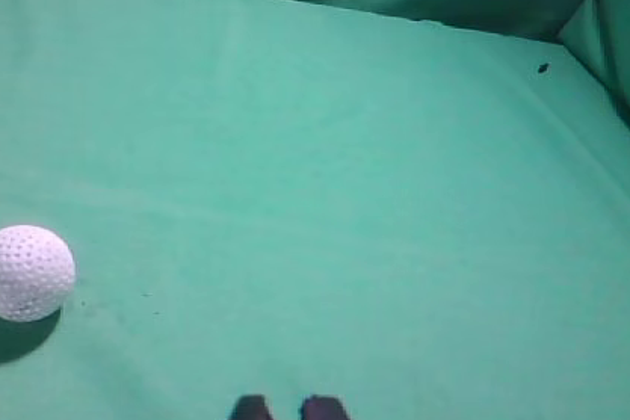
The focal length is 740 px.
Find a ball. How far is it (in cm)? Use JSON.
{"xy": [23, 272], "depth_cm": 28.5}
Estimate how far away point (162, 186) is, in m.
0.398
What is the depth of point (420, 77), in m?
0.556
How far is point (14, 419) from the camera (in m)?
0.271
